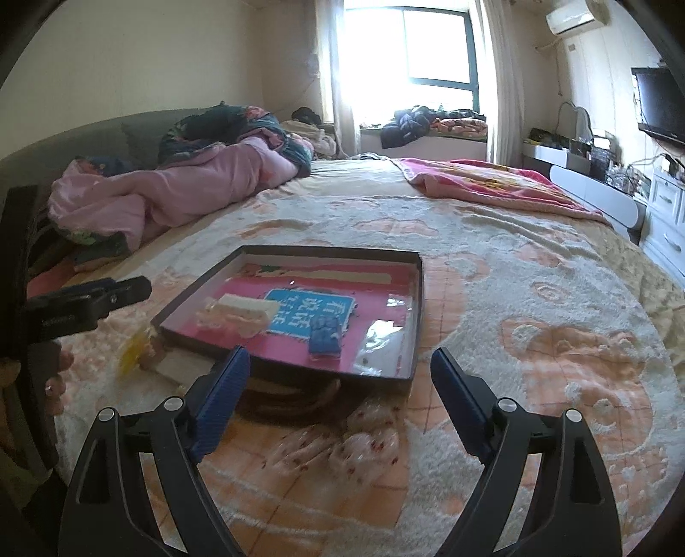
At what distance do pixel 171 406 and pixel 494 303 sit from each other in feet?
1.16

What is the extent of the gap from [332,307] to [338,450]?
0.629ft

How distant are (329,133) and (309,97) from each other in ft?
1.82

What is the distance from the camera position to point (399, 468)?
0.14m

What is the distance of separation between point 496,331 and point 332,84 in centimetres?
270.5

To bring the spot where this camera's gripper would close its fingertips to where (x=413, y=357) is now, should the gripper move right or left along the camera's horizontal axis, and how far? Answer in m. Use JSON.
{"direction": "right", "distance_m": 0.060}

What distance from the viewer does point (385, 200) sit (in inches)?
27.61

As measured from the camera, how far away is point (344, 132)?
91.89 inches

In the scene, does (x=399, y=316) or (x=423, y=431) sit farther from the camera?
(x=399, y=316)

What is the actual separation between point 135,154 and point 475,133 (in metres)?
2.94

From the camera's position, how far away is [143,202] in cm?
61.2

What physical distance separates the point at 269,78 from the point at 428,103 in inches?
73.77

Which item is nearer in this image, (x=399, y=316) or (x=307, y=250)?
(x=399, y=316)

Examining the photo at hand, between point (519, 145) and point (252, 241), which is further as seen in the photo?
point (519, 145)

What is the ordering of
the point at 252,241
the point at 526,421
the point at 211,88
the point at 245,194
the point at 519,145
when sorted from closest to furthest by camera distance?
the point at 526,421, the point at 252,241, the point at 245,194, the point at 211,88, the point at 519,145

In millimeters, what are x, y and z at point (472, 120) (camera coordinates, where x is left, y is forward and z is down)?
(-1420, 2157, -1716)

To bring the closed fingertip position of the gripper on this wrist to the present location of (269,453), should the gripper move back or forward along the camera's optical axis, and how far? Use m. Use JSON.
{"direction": "forward", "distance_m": 0.035}

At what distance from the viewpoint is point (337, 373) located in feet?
0.63

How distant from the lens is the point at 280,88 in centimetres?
230.3

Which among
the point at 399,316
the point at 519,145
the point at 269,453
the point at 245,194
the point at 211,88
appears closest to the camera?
the point at 269,453

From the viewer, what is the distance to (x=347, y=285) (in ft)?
1.21

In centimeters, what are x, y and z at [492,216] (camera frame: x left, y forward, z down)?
(-38.8, 57.4, -16.6)

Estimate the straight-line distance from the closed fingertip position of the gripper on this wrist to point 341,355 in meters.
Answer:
0.13

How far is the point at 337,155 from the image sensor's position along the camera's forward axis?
236.4 cm

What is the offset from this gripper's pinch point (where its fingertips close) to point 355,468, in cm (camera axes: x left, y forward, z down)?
(-0.8, -0.8, 7.0)

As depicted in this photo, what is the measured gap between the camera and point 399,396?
7.44 inches

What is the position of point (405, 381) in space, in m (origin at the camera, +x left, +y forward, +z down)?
(-0.048, 0.181, 0.074)
